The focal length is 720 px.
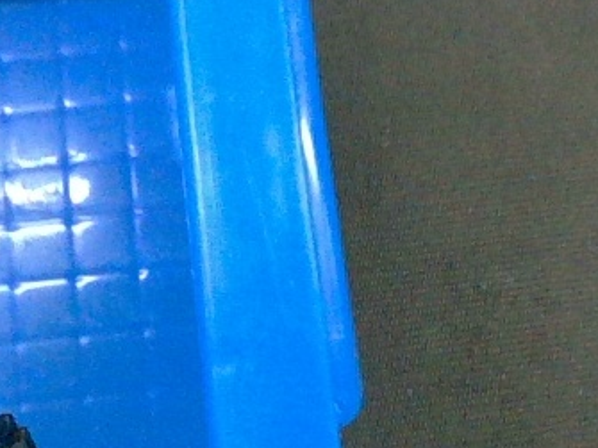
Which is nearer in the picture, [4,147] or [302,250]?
[302,250]

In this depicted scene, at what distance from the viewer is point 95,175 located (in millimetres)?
247

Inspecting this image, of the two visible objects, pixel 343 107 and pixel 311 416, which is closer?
pixel 311 416

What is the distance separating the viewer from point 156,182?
0.812ft

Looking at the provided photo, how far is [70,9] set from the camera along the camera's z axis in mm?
261

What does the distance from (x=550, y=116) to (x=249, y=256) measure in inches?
8.93

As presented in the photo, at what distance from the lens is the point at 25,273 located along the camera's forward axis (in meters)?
0.237

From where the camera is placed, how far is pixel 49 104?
0.252m

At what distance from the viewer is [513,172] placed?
0.270 m

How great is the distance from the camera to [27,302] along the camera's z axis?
23.4cm

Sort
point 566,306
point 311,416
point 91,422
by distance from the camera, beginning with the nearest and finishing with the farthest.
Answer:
point 311,416 → point 91,422 → point 566,306

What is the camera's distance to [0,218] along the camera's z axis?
0.241 metres

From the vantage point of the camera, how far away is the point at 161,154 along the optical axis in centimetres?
25.0

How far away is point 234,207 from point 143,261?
0.547 feet

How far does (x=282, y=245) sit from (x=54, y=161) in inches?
7.42

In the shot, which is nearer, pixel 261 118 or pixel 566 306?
pixel 261 118

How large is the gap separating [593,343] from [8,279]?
0.204 m

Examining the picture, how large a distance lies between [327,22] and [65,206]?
0.122 m

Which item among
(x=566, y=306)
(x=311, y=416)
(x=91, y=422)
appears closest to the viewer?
(x=311, y=416)

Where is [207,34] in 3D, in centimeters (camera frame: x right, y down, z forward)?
(-1.1, -2.2, 8.6)

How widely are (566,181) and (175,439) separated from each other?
6.64 inches

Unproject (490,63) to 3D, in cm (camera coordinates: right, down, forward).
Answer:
(7.2, -6.1, 28.3)

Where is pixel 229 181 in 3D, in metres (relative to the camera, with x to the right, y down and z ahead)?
(-0.008, -0.005, 0.081)
